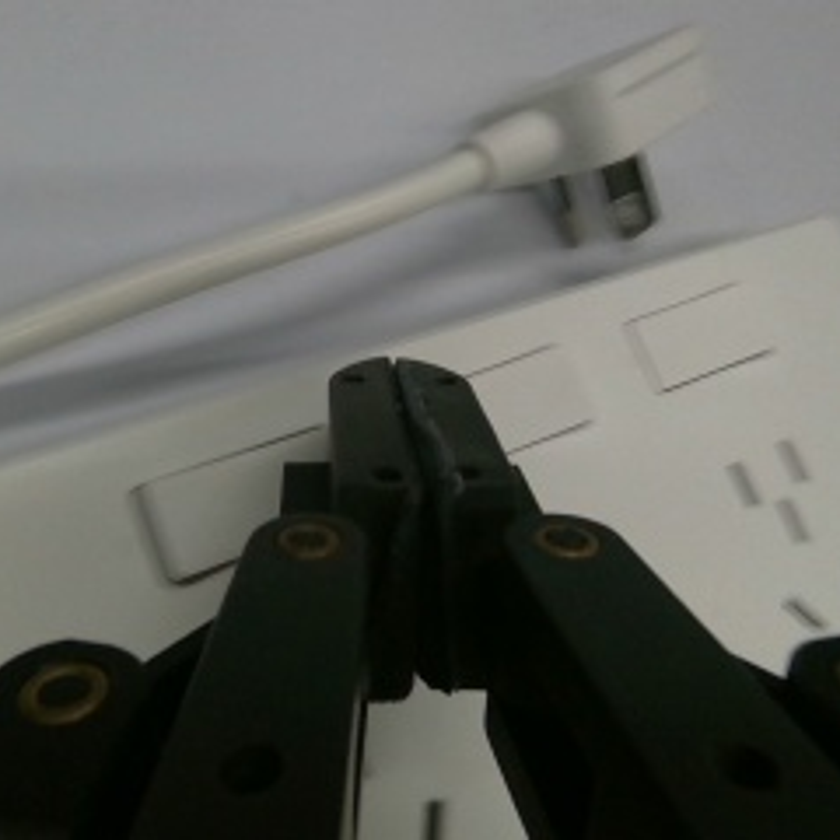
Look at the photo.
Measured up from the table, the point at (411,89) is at 0 mm.
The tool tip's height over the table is 29 mm.
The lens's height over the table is 130 mm.
